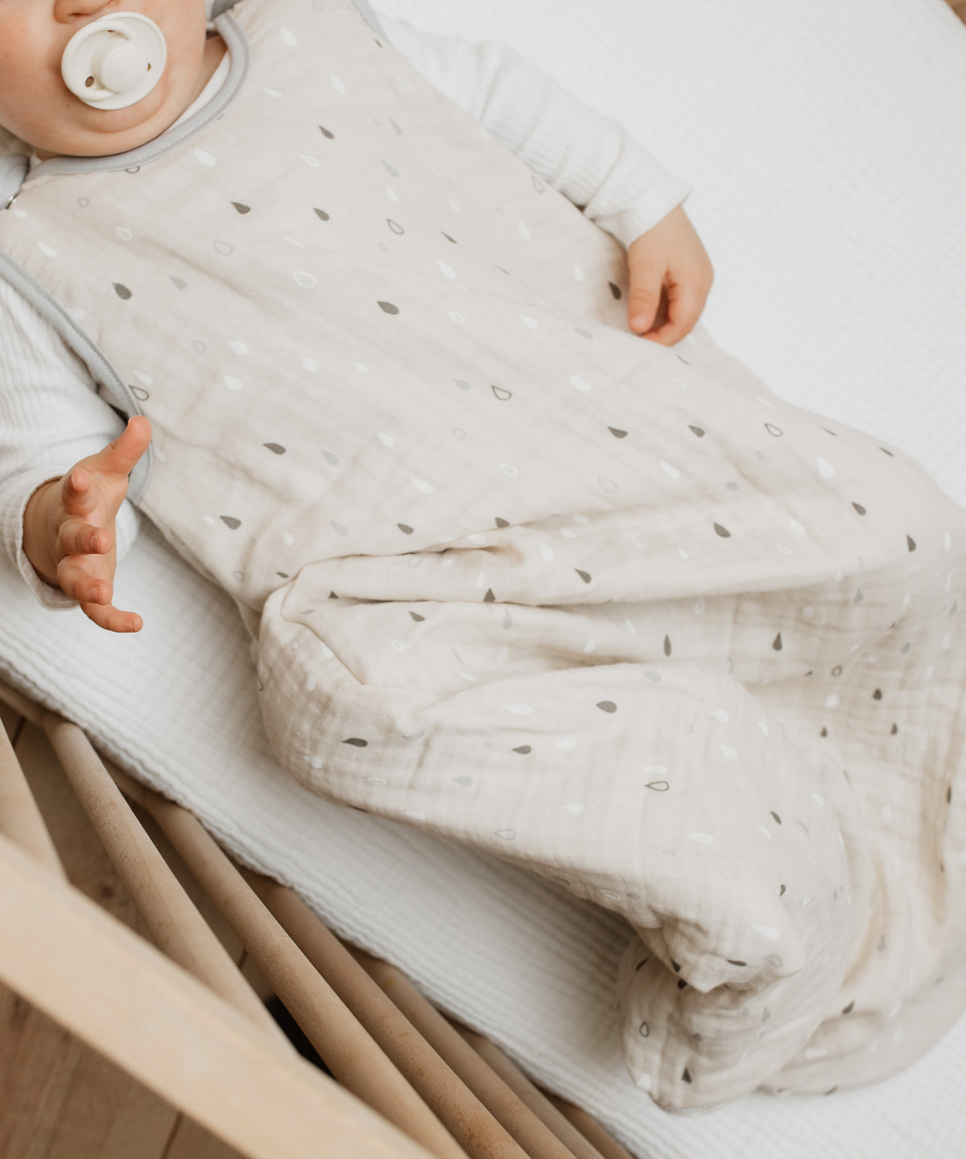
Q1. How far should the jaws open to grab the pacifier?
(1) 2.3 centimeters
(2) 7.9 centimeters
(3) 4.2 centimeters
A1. (3) 4.2 centimeters

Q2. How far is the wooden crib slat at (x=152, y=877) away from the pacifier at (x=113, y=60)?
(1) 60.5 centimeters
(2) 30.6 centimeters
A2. (2) 30.6 centimeters

